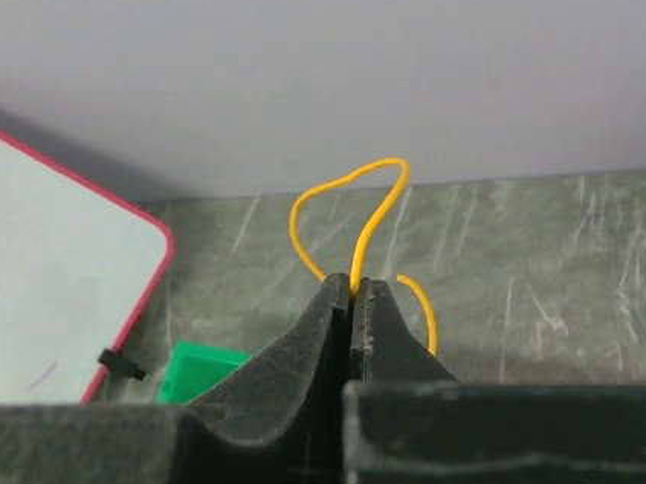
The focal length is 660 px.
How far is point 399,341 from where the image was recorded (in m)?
0.10

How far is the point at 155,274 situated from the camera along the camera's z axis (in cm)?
59.6

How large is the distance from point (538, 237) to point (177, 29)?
1.143 ft

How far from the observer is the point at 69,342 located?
0.57 m

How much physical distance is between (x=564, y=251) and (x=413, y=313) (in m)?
0.14

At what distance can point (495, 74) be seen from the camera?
1.612 ft

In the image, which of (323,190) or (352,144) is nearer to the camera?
(352,144)

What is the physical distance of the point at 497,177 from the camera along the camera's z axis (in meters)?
0.61

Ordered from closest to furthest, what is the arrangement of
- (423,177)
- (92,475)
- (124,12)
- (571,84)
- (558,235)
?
(92,475), (124,12), (571,84), (558,235), (423,177)

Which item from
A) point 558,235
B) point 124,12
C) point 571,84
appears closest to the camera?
point 124,12

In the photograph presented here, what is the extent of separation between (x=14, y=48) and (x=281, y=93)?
0.20 m

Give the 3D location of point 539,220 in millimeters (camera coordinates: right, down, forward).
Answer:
(198, -20, 589)

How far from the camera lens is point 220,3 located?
449mm

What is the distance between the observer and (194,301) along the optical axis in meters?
0.63

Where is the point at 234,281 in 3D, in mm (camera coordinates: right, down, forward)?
(-80, 36, 627)

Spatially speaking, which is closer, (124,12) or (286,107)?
(124,12)

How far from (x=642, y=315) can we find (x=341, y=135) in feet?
0.97

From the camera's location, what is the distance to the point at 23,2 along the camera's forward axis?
46.1cm

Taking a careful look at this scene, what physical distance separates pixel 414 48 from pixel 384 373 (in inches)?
16.54

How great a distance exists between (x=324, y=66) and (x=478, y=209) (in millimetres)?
207

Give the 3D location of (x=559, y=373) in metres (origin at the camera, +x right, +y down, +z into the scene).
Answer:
(0.193, 0.107, 0.530)

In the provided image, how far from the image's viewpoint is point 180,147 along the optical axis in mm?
605

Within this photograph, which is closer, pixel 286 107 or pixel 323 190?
pixel 286 107
